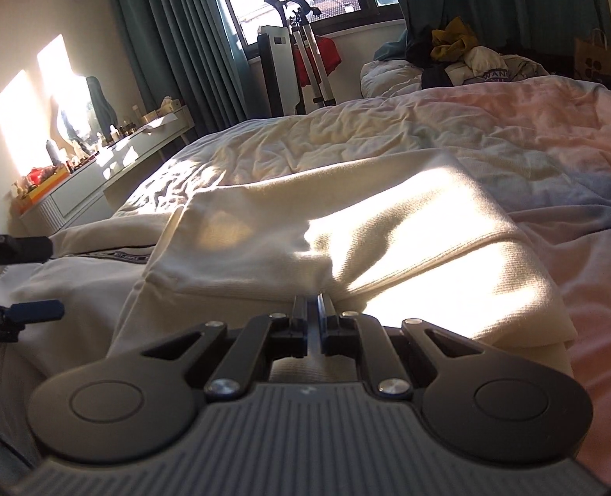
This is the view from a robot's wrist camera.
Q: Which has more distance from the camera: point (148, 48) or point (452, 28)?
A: point (148, 48)
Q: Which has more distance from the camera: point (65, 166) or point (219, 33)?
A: point (219, 33)
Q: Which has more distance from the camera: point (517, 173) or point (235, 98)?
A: point (235, 98)
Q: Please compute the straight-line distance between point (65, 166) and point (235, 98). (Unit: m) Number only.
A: 1.08
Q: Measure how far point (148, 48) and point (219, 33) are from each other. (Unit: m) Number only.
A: 0.58
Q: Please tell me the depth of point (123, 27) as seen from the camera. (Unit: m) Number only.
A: 1.32
